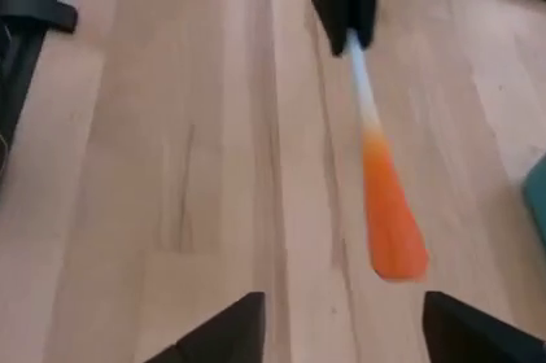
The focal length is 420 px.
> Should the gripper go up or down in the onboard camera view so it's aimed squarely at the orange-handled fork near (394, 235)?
up
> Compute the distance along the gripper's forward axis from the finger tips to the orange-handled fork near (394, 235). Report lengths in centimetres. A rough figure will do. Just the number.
3
